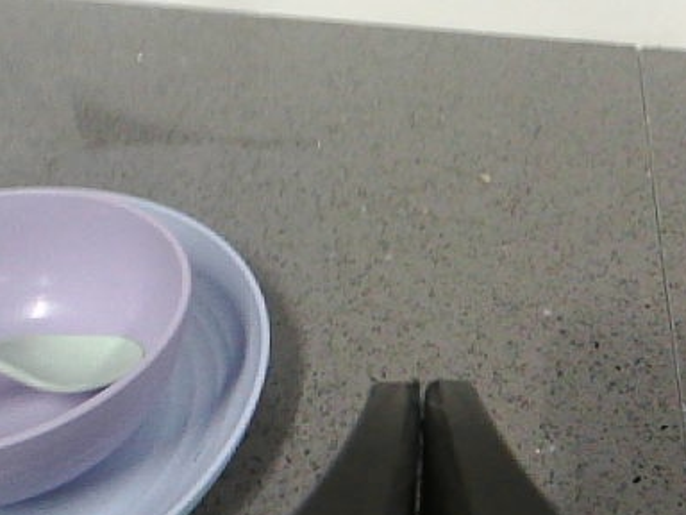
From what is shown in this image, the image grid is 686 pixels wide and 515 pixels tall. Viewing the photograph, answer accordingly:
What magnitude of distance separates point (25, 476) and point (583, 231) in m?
0.275

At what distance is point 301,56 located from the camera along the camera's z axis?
1.964ft

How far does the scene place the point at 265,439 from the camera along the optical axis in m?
0.336

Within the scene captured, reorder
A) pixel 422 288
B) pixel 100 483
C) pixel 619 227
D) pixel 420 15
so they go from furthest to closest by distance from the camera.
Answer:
1. pixel 420 15
2. pixel 619 227
3. pixel 422 288
4. pixel 100 483

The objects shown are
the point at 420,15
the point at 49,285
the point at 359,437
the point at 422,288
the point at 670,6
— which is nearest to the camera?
the point at 359,437

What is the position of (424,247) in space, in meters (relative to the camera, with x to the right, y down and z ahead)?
(0.039, -0.005, 0.426)

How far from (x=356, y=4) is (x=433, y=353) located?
1.140 feet

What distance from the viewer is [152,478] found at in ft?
1.027

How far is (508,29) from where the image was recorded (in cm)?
61.9

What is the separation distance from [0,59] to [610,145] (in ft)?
1.307

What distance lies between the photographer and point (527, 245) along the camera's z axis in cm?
42.5

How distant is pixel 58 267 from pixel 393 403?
289mm

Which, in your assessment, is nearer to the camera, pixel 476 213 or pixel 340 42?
pixel 476 213

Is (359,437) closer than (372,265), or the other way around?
(359,437)

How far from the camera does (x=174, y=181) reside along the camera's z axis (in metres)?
0.480

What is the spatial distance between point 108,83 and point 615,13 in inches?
13.44

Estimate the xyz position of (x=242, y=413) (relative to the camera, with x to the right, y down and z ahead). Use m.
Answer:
(-0.035, 0.055, 0.317)

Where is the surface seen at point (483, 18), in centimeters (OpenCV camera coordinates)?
(10.0, -17.0, 61.9)

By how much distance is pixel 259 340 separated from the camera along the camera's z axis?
33.7 cm

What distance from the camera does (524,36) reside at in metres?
0.615

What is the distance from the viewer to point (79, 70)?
1.929ft

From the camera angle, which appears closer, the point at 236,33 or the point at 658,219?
the point at 658,219

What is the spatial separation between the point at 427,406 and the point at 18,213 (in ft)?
0.966
